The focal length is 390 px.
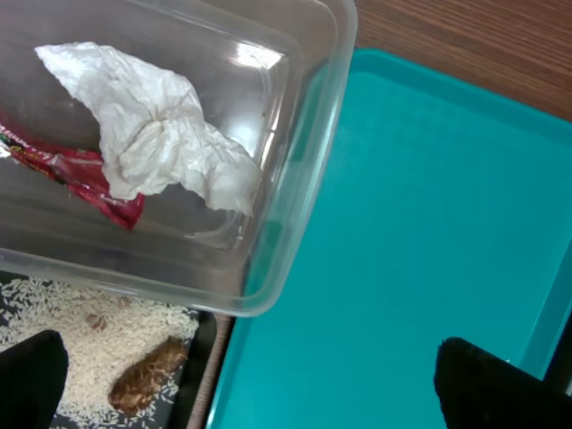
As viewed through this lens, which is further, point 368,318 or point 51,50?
point 368,318

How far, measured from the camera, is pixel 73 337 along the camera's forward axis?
291 mm

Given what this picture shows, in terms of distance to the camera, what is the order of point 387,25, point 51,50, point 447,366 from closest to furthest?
point 447,366 < point 51,50 < point 387,25

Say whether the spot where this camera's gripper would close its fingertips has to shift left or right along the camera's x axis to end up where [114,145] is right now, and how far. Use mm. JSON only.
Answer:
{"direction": "left", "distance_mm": 104}

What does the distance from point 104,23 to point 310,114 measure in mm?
169

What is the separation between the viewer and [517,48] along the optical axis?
0.349 meters

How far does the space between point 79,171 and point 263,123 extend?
140mm

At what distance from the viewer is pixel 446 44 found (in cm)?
33.4

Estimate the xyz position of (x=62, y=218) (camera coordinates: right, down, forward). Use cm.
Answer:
(-17.0, 0.3, 28.0)

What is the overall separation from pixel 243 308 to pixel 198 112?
0.468 feet

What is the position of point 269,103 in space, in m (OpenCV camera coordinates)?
(-0.013, -0.087, 0.304)

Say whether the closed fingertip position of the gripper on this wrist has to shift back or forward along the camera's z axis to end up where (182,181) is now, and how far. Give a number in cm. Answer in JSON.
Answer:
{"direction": "forward", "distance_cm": 18.1}

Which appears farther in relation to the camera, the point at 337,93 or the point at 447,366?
the point at 337,93

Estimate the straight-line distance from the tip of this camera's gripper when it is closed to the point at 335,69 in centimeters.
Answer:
16.1

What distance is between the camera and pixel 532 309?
1.284 ft

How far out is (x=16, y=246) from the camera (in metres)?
0.265

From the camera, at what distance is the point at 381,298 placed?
0.353 meters

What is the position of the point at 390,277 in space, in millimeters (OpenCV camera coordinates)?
(91, 55, 351)

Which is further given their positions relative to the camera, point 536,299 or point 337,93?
point 536,299

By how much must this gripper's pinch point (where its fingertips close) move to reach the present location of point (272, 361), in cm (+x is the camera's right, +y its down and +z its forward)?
(-0.3, 9.5, 24.4)

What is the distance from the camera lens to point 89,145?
0.275 metres

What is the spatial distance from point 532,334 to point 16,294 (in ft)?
1.524

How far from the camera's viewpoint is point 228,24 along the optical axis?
283mm

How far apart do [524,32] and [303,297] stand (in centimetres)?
29.7

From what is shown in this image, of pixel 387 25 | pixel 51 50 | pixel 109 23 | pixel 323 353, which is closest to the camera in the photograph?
pixel 51 50

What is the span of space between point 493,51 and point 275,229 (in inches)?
10.15

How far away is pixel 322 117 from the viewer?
0.211 m
